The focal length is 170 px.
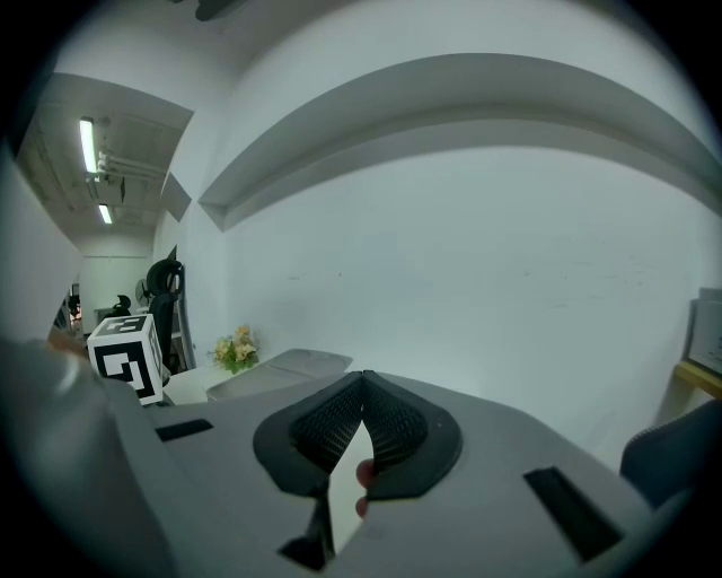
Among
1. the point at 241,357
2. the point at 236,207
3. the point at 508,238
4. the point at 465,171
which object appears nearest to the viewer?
the point at 508,238

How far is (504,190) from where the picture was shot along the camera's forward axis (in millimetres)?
270

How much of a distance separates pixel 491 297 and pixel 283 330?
600 mm

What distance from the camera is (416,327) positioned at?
0.36 meters

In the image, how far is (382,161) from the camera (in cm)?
37.9

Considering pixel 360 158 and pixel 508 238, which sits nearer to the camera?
pixel 508 238

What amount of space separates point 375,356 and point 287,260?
400 mm

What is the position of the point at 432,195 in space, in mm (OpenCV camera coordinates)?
(156, -207, 337)

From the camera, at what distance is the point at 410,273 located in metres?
0.37

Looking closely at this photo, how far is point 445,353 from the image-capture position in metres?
0.34

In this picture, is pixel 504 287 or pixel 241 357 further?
pixel 241 357

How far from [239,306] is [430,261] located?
0.79 metres

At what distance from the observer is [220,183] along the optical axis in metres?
0.53

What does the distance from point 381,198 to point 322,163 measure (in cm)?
25.5

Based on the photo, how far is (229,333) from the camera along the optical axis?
741 mm

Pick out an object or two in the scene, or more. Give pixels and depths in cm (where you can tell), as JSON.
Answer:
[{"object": "white wall", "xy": [475, 261], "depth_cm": 30.9}, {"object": "marker cube", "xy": [124, 357]}, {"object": "grey lid", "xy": [288, 367], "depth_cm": 33.1}]

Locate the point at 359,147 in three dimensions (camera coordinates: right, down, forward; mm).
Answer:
(-9, -402, 404)

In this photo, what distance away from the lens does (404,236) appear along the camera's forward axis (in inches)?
14.53
